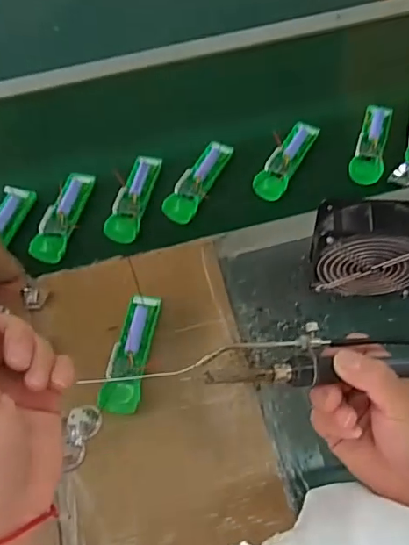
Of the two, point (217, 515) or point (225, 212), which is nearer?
point (217, 515)

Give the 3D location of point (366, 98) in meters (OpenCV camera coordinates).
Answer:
(0.400, -0.423, 1.238)

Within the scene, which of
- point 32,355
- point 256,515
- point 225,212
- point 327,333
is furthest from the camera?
point 225,212

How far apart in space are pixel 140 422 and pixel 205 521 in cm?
14.6

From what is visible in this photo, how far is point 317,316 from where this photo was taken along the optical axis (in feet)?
2.227

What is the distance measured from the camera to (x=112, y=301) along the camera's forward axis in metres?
0.698

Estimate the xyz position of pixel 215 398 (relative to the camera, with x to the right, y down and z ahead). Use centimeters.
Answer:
(1.4, 16.4, 62.8)

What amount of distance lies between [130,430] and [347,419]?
15.14 inches

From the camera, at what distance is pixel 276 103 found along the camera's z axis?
54.73 inches

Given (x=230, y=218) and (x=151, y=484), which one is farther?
(x=230, y=218)

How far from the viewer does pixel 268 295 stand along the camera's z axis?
2.298ft

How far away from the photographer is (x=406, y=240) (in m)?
0.572

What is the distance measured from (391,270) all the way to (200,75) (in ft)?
3.297

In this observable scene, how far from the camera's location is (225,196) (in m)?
1.433

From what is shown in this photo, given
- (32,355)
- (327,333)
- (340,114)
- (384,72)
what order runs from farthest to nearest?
1. (340,114)
2. (384,72)
3. (327,333)
4. (32,355)

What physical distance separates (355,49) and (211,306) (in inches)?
33.35

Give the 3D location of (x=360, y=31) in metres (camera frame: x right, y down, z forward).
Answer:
(0.361, -0.551, 1.178)

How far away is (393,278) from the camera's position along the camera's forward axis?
625 mm

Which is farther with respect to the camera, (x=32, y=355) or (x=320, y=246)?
(x=320, y=246)

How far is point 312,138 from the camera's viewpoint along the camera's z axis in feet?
2.603

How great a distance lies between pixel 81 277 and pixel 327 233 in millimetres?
352

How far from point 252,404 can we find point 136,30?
3.523 feet

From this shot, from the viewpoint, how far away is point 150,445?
61.0 cm
